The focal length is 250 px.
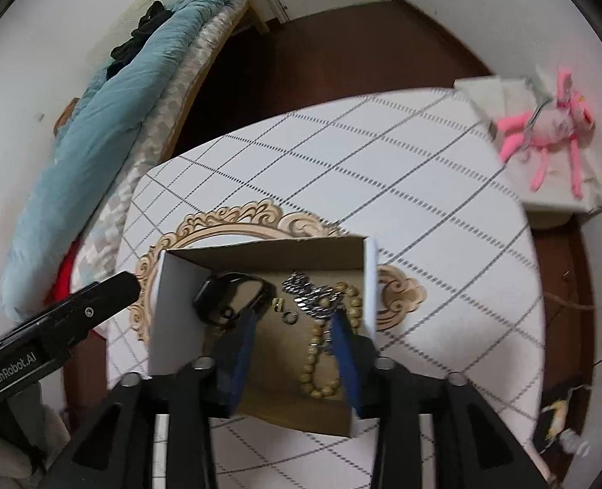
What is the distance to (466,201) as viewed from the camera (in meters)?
0.191

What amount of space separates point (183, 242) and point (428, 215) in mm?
281

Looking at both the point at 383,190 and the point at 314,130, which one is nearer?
the point at 383,190

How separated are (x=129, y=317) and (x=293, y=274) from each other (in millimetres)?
273

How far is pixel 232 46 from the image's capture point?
59.78 inches

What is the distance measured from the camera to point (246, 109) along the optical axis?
42.35 inches

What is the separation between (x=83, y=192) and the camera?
34.9cm

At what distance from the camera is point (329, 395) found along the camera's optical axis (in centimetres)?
17.7

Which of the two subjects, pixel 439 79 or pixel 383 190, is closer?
pixel 383 190

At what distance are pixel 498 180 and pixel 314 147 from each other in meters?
0.204

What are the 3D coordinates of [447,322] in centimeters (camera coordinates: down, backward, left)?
(6.1, -16.8, -11.8)

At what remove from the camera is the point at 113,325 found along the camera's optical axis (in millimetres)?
306

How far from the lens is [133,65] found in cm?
44.1

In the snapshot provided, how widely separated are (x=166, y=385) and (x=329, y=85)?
1174 millimetres

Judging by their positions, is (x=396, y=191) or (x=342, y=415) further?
(x=396, y=191)

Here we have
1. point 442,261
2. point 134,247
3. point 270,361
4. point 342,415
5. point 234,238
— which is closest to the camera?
point 342,415

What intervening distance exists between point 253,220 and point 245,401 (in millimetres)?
180

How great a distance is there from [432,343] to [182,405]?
18.1 centimetres

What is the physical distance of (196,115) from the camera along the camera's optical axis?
1.236 meters

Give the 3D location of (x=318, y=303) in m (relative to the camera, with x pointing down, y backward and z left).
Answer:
(0.049, -0.203, -0.014)

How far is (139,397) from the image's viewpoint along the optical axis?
5.5 cm

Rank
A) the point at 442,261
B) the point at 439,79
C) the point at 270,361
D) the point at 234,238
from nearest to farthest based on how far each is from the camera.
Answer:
the point at 442,261 < the point at 270,361 < the point at 234,238 < the point at 439,79

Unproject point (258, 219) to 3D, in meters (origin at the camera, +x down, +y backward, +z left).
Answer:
(-0.027, -0.263, 0.045)
